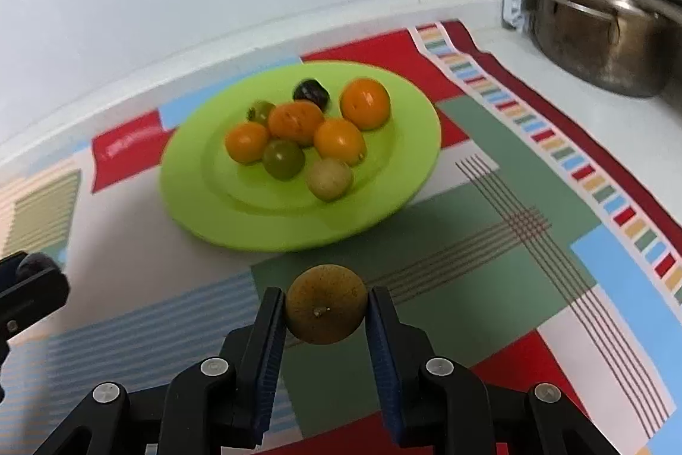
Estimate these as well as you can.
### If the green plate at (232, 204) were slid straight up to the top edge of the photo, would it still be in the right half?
no

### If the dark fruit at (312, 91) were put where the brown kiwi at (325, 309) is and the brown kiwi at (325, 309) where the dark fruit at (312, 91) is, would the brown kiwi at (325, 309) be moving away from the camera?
yes

